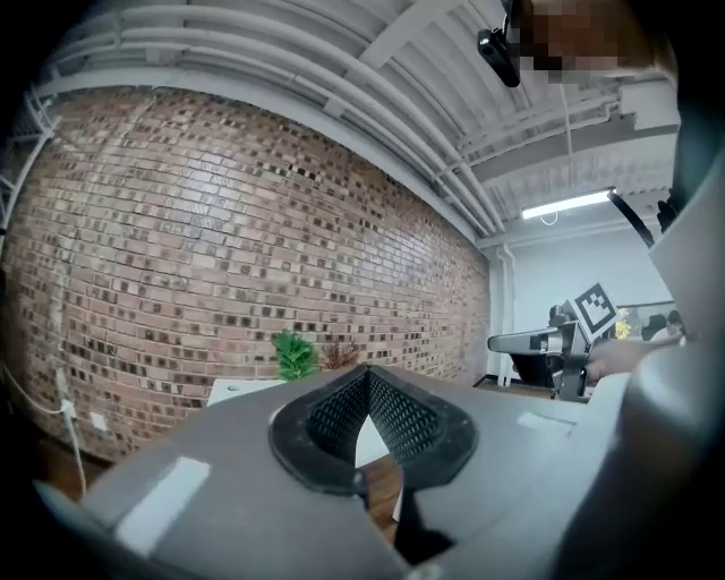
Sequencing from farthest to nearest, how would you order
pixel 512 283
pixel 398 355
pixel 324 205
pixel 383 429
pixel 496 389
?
1. pixel 512 283
2. pixel 496 389
3. pixel 398 355
4. pixel 324 205
5. pixel 383 429

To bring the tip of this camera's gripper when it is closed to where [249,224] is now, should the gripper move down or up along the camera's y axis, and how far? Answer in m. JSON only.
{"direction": "up", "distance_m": 0.362}

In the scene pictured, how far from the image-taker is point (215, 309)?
2.050 feet

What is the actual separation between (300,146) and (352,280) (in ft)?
3.137

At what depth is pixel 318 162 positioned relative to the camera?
3.179ft

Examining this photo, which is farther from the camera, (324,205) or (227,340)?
(324,205)

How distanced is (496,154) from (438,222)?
0.942 metres

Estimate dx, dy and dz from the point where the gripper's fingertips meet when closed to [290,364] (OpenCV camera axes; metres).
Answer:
(-0.315, 0.271, 0.538)

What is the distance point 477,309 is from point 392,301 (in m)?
1.902

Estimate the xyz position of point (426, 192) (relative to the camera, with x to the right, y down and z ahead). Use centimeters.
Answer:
(70.1, -106.8, 171.4)

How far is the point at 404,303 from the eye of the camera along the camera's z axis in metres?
1.343

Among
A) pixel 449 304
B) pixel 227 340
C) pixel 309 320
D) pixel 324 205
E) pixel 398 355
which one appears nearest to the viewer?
pixel 227 340

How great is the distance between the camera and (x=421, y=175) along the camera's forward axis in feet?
6.387

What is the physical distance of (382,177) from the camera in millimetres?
1312

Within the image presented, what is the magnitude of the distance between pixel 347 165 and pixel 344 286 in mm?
890

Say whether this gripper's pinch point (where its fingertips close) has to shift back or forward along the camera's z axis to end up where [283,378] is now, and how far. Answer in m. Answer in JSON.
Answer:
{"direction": "forward", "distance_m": 0.477}

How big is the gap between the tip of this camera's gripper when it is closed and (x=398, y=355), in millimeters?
1273

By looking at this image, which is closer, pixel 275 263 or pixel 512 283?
pixel 275 263

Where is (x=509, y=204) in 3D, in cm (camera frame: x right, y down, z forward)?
(232.2, -132.2, 209.0)

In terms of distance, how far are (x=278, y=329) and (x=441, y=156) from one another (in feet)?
6.703

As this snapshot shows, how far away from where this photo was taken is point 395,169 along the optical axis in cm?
142.9

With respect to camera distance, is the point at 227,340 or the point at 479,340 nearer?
the point at 227,340

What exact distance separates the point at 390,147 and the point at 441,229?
1080 mm

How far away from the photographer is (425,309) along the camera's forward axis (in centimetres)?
150.2

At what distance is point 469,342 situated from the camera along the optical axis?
2.103m

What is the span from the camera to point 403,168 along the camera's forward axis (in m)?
1.509

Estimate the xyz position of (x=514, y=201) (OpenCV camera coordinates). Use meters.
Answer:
(2.346, -1.339, 1.977)
